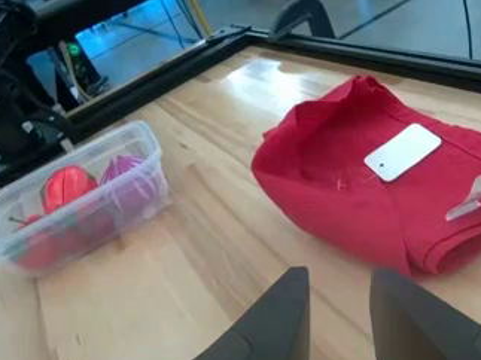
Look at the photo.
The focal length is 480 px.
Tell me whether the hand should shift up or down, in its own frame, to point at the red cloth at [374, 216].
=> down
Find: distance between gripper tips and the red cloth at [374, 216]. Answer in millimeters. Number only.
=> 186
